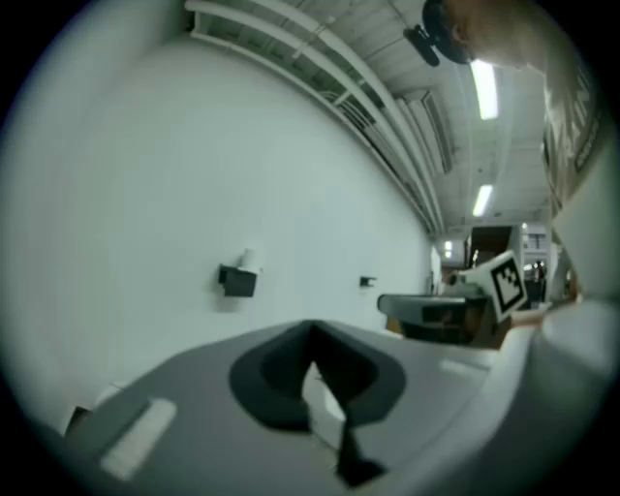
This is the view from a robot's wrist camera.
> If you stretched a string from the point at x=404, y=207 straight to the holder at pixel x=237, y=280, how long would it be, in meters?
2.607 m
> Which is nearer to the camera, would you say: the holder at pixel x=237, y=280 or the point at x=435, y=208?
the holder at pixel x=237, y=280
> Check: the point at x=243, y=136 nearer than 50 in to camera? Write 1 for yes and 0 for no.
1
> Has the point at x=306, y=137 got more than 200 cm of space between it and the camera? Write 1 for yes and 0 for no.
0
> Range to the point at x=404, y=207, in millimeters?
2180 mm
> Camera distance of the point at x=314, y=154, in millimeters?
956 mm
